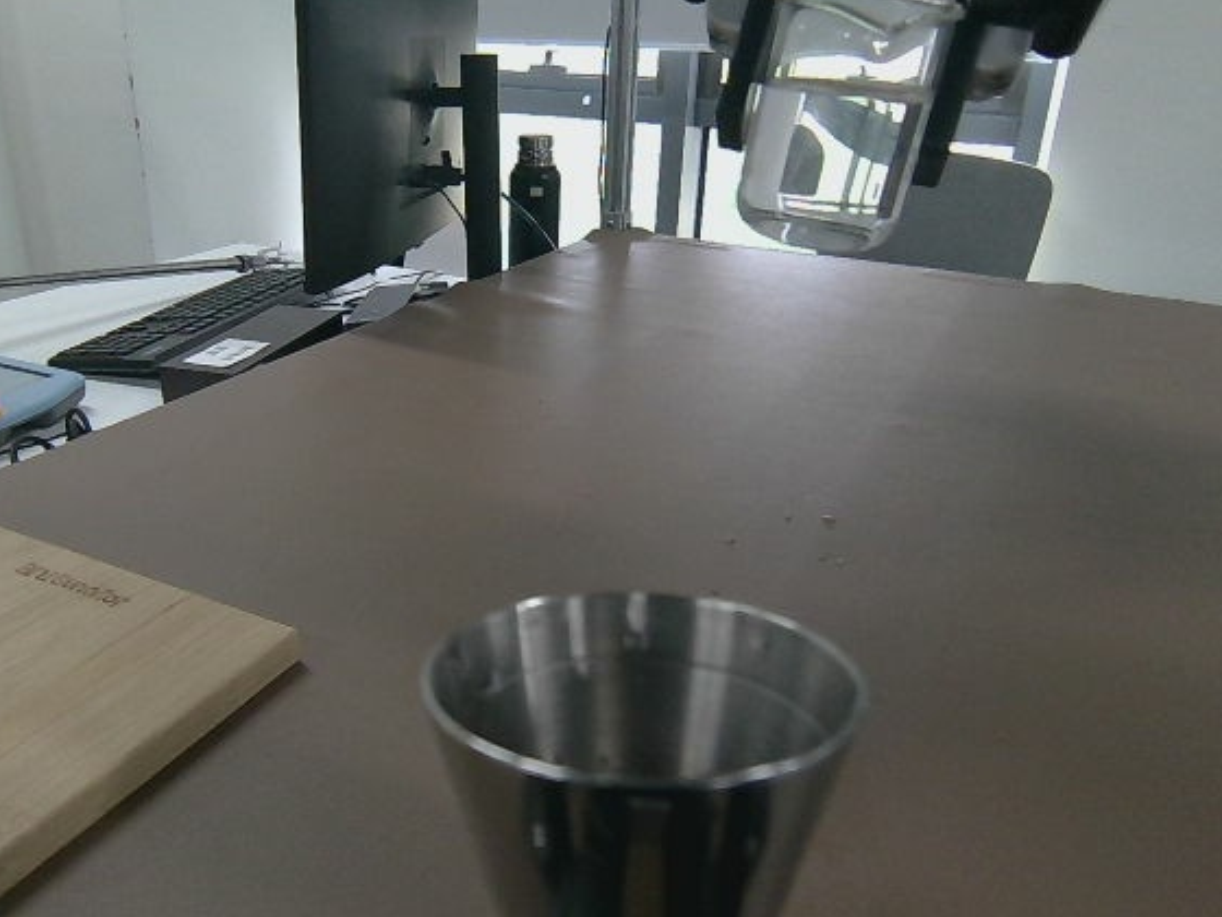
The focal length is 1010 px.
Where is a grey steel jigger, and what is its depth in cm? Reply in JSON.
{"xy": [642, 747], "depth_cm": 13.0}
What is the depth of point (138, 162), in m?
2.241
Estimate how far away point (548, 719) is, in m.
0.127
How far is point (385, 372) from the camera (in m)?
0.841
